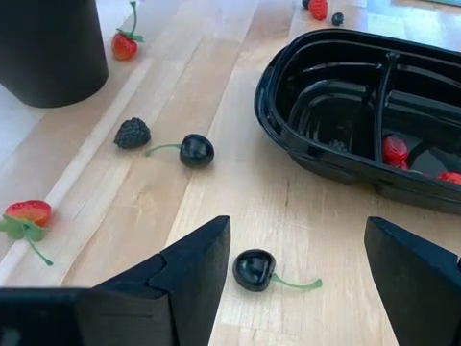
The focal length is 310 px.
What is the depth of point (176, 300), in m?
0.063
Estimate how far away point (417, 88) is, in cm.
28.5
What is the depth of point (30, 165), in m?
0.229
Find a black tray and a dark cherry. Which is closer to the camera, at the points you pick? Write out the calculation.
Black tray: at (279, 82), depth ≈ 24.2 cm
Dark cherry: at (253, 271), depth ≈ 17.8 cm
Compare the depths: 17.8 < 24.2
Answer: dark cherry
